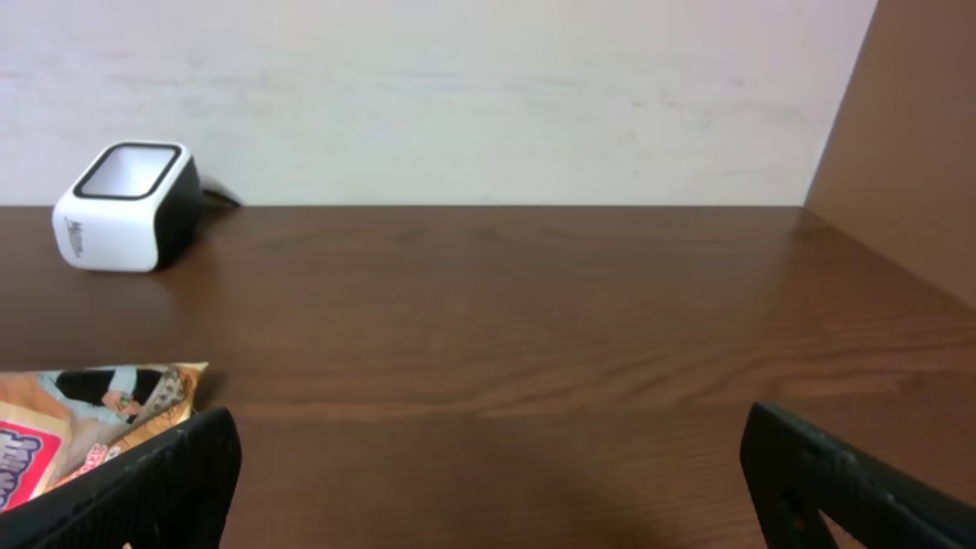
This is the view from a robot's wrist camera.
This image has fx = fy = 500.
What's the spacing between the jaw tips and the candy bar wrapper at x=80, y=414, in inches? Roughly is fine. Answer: 10 inches
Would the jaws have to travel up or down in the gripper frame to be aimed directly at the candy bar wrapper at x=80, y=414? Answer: down
